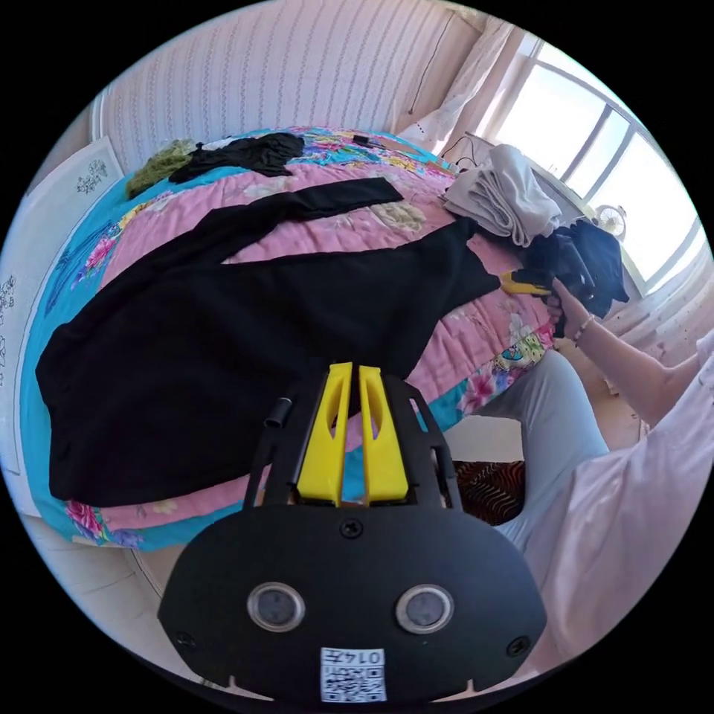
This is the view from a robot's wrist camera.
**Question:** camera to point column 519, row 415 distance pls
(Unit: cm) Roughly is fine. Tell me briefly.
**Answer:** The z-distance from the camera to point column 519, row 415 is 38 cm.

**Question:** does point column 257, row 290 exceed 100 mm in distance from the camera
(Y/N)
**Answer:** Y

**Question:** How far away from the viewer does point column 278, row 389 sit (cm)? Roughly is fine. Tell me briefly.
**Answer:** Along the camera's viewing axis, point column 278, row 389 is 21 cm out.

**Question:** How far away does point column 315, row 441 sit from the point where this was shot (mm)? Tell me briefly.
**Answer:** From the viewpoint of this photo, point column 315, row 441 is 75 mm away.

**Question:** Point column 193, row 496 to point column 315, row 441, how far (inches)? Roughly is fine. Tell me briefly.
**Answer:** The straight-line distance between point column 193, row 496 and point column 315, row 441 is 9 in.

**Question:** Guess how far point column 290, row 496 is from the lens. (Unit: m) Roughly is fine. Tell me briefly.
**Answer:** Point column 290, row 496 is at a depth of 0.06 m.

